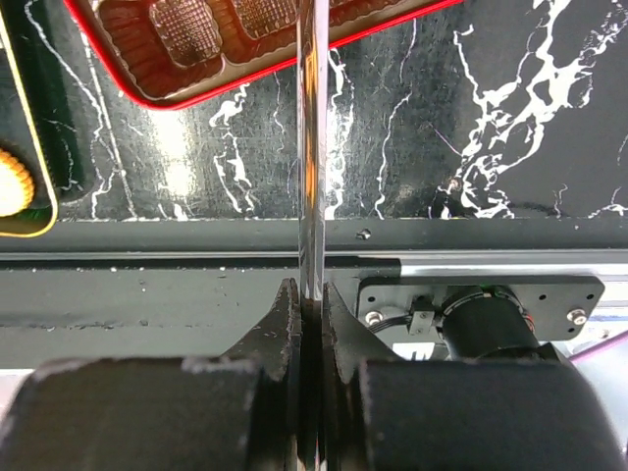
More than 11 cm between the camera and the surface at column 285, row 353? Nope
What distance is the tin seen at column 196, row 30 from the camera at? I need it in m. 0.199 m
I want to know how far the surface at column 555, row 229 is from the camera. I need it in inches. 12.0 in
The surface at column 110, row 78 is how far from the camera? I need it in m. 0.220 m
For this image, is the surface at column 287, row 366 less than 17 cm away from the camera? Yep
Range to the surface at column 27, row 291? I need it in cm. 30.9 cm
